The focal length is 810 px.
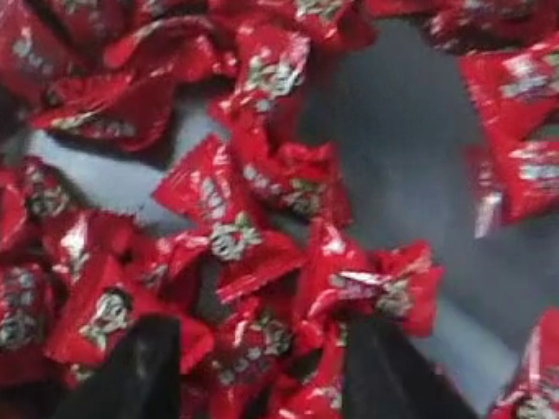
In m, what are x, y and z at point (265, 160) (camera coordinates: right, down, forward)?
(-0.004, -0.014, 0.232)

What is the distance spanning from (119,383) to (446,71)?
0.19m

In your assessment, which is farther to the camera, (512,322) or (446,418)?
(512,322)

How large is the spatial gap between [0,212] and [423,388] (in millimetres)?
170

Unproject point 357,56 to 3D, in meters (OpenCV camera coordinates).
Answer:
(0.025, -0.049, 0.258)

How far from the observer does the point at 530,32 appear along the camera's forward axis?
0.810ft

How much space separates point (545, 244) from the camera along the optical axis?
0.24 m

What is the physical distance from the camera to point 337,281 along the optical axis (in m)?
0.23

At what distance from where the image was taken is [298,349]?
0.759 feet

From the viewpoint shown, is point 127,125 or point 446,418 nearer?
point 446,418

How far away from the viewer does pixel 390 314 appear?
0.744 ft

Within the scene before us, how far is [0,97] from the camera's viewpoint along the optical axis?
0.24 metres

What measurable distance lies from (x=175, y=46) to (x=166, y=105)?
1.8 cm

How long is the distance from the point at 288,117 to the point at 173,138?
0.04 metres

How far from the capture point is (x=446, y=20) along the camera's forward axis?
0.24 m

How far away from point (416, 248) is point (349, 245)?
0.02m

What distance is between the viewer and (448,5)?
0.24 metres

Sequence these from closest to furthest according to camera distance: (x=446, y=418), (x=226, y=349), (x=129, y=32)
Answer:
1. (x=446, y=418)
2. (x=226, y=349)
3. (x=129, y=32)

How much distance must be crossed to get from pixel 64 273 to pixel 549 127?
15.3 cm

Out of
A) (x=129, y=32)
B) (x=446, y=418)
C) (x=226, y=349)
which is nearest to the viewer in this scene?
(x=446, y=418)

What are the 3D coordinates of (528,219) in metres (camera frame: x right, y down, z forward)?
(0.075, 0.003, 0.247)

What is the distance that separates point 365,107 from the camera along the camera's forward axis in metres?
0.26
